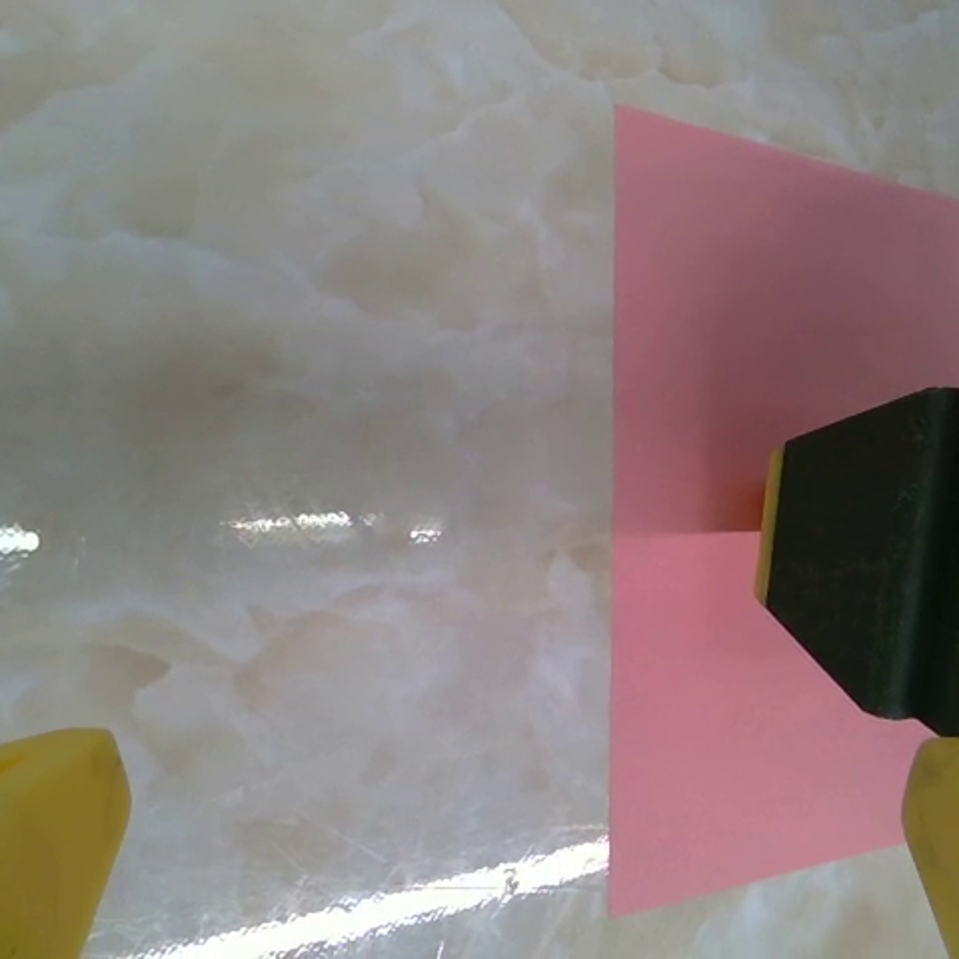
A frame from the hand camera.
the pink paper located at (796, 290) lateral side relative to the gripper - right
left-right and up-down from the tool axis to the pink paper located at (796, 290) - 7.4 cm right, 2.7 cm up
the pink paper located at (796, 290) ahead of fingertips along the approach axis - 14.1 cm
